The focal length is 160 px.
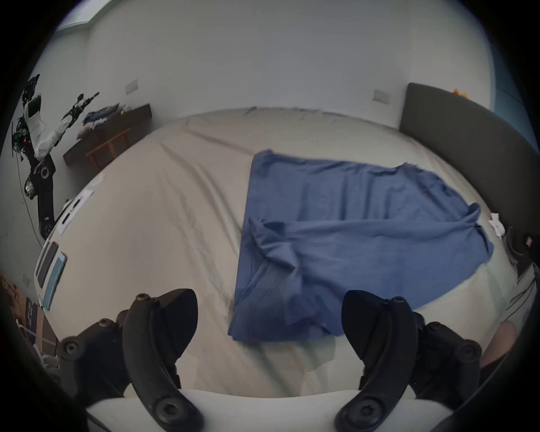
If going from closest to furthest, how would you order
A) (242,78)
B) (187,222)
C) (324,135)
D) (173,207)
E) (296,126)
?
1. (187,222)
2. (173,207)
3. (324,135)
4. (296,126)
5. (242,78)

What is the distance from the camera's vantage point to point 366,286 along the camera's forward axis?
0.491ft

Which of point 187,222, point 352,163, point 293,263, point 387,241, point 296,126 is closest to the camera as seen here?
point 293,263

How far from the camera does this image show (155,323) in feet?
0.15

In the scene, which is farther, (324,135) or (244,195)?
(324,135)

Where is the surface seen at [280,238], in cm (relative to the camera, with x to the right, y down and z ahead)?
(1.3, 2.7, 20.2)

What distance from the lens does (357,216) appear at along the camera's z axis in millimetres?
240

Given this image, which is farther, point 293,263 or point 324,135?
point 324,135

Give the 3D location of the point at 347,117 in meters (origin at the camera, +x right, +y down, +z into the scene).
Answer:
(0.570, -0.728, 0.944)

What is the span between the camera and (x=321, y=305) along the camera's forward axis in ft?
0.47

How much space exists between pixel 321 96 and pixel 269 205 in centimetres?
121.2

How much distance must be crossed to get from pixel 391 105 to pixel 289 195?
59.04 inches

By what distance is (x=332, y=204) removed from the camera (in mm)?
259

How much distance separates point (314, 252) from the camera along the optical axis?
18.6 cm

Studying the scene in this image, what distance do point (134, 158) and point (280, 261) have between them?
721 millimetres

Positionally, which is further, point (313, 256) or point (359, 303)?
point (313, 256)

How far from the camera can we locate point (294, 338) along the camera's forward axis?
0.392ft

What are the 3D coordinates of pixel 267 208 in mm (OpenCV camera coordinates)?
(-4, -14, 252)

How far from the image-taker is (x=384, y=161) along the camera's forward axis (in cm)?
41.1

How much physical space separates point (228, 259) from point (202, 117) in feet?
3.72

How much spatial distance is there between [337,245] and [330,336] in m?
0.11

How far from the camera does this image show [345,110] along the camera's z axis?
1.01 meters

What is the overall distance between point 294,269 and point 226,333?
0.10m
